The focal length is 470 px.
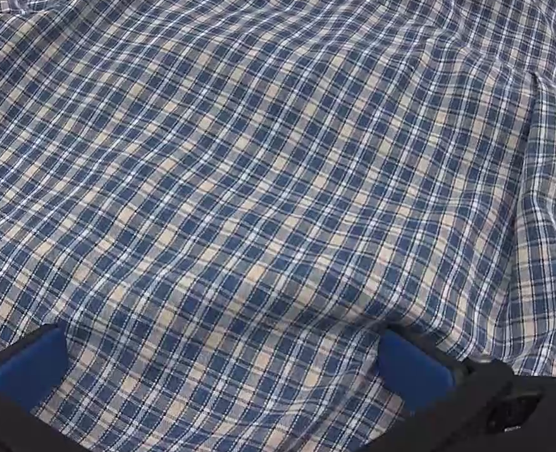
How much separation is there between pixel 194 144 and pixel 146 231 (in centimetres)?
4.1

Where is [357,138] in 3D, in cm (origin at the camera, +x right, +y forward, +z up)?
(3.2, 18.5, 3.4)

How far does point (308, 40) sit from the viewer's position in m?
0.20

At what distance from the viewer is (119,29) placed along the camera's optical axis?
0.20m

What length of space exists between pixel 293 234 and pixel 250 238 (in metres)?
0.01

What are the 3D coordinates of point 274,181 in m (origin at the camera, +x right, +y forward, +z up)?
(-0.001, 0.179, 0.017)

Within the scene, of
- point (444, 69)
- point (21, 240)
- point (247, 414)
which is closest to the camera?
point (247, 414)

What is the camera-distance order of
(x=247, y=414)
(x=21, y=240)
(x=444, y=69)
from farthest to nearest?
(x=444, y=69) > (x=21, y=240) > (x=247, y=414)

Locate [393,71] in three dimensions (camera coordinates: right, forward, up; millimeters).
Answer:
(52, 198, 67)

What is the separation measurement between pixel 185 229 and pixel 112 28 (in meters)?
0.11

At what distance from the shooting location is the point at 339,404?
0.14m

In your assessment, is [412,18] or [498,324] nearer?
[498,324]

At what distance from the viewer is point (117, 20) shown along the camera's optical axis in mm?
206

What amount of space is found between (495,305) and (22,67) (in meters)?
0.23

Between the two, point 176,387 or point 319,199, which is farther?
point 319,199

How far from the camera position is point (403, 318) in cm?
14.9

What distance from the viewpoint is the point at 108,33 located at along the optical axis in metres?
0.20

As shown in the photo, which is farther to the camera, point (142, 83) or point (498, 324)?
point (142, 83)

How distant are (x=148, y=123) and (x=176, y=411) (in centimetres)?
11.4

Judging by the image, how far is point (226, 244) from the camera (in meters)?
0.16

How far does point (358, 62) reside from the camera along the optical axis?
0.648ft

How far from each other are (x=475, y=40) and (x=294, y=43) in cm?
10.2

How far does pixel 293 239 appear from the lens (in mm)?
163
